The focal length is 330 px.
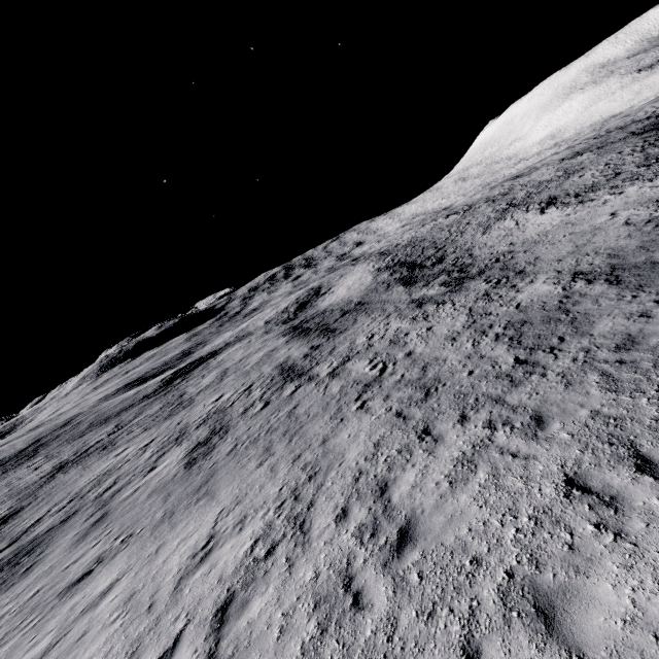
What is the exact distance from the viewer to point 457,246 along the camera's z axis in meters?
42.8

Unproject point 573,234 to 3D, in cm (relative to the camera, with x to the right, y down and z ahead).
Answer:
(1879, -735, 2542)

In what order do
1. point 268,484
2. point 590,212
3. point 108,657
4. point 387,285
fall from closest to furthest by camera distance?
point 108,657 → point 268,484 → point 590,212 → point 387,285

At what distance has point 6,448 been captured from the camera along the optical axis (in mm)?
52031

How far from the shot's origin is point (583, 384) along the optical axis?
26.6 feet

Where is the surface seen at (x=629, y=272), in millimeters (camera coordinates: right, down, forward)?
(12675, -2413, 13914)

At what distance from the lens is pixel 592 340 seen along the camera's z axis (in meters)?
10.0

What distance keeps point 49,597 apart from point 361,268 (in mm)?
56821

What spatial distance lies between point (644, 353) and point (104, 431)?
41.6m

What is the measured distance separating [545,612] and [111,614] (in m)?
10.1

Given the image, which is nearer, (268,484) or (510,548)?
(510,548)

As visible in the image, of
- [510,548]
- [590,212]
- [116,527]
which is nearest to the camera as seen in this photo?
[510,548]

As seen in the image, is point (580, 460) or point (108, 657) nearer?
point (580, 460)

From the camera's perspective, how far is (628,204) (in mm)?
26000

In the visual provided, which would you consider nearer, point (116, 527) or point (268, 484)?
point (268, 484)

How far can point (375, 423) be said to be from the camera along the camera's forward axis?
11.4 meters

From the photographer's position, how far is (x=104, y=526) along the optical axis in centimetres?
1430

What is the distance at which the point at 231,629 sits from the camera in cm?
617

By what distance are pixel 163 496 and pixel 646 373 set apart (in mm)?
17102

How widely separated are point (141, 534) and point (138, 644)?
18.8 ft

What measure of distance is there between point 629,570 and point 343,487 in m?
5.90

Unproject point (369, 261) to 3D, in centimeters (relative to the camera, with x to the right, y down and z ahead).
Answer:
(787, -1360, 6544)

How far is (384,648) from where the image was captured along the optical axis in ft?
14.9
